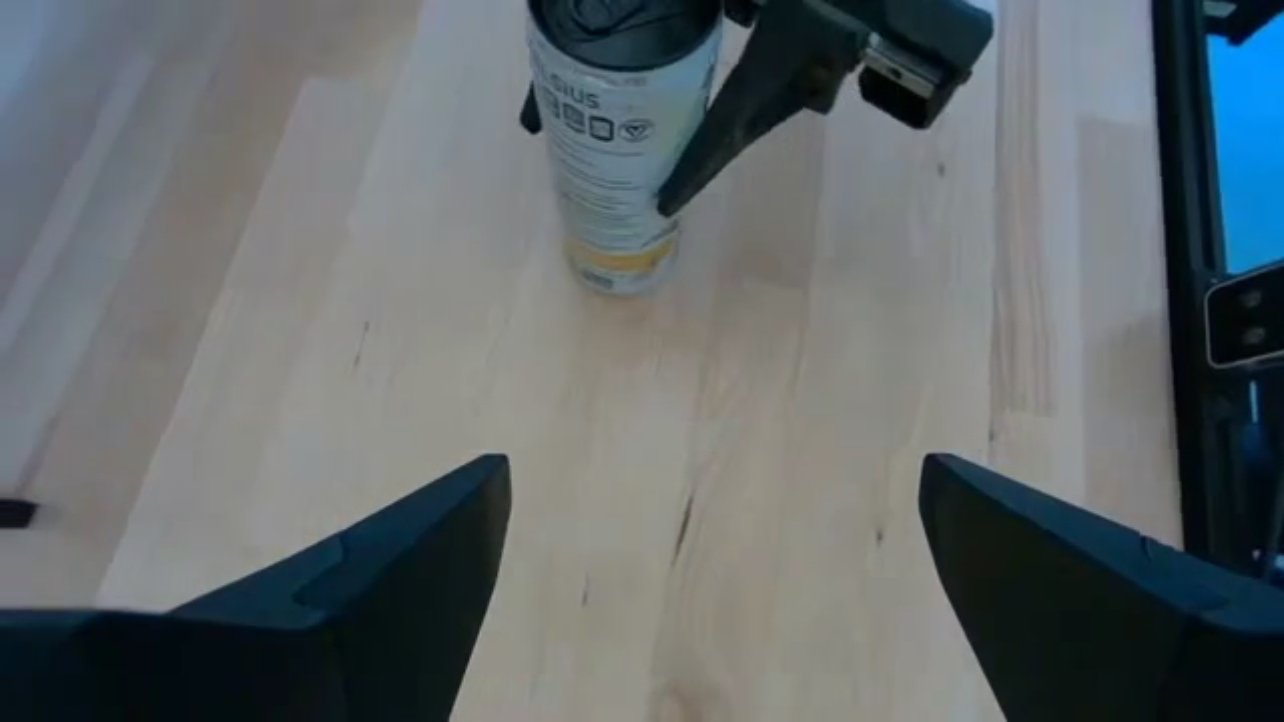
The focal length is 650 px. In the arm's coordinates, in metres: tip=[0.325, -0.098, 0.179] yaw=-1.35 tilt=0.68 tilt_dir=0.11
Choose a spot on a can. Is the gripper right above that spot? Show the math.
Can: at (612, 141)
Going straight down, the gripper lands at: (637, 545)
Gap right in the image ≈ -0.016 m
Gap up in the image ≈ 0.116 m
Image right, in the arm's axes = (cos(yaw), sin(yaw)) = (cos(-1.35), sin(-1.35)) = (0.219, -0.976)
Image up, in the arm's axes = (-sin(yaw), cos(yaw)) = (0.976, 0.219)
Move = gap right * image right + gap up * image up = -0.016 * (0.219, -0.976) + 0.116 * (0.976, 0.219) = (0.110, 0.041) m
Goal = tip + move = (0.325, -0.098) + (0.110, 0.041) = (0.435, -0.057) m
Distance to move = sqrt(0.110^2 + 0.041^2) = 0.117 m
Lined up (within 0.02 m)? 0.117 >= 0.02, so no
